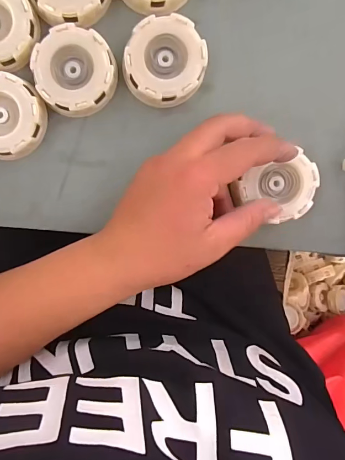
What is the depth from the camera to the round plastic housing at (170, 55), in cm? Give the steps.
Edge pixels: (165, 15), (165, 108)
Actual span parallel to the image plane ~ 7.0 cm
Span in pixels = 108 - 15 = 93 px
Focal length ~ 370 px
Depth = focal length * actual span / span in pixels = 370 * 7.0 / 93 = 27.8 cm
